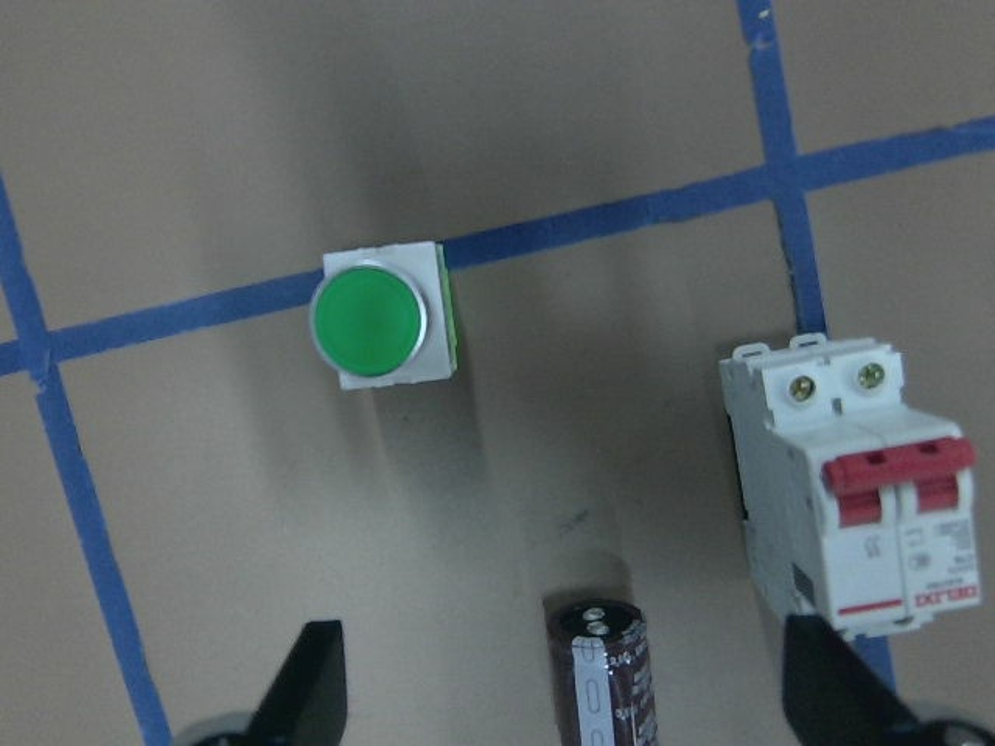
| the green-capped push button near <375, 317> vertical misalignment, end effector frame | 2.8 inches up |
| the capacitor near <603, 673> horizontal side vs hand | Right |
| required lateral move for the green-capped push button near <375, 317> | Left |
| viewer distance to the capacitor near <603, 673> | 8.4 inches |
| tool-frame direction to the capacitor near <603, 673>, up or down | Down |
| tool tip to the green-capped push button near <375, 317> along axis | 0.5 inches |
